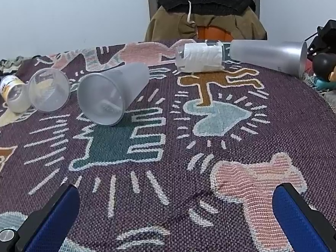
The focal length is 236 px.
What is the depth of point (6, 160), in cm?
29.4
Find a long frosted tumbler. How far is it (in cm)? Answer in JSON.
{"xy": [266, 54], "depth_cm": 49.8}
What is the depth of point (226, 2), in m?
1.038
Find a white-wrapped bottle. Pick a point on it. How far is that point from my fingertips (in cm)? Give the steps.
Where the fingertips would meet: pixel (176, 183), depth ≈ 12.9 cm
White-wrapped bottle: pixel (201, 56), depth ≈ 48.4 cm
Forward = object depth − fingertip depth = 48.4 − 12.9 = 35.5 cm
Right of the fingertips ≈ 5.7 cm
Down from the fingertips ≈ -16.7 cm
Total distance = √(forward² + right² + down²) = √(35.5² + 5.7² + (-16.7)²) = 39.6 cm
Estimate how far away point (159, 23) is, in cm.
110.8
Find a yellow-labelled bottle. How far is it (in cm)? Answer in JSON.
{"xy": [13, 93], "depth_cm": 39.8}
